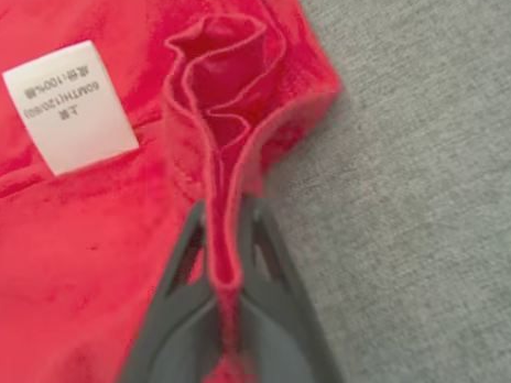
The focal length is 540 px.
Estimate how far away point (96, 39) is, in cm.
19.2
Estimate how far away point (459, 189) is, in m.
0.119
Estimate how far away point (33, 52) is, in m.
0.214
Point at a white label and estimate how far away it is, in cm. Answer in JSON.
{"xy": [60, 85], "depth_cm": 14.3}
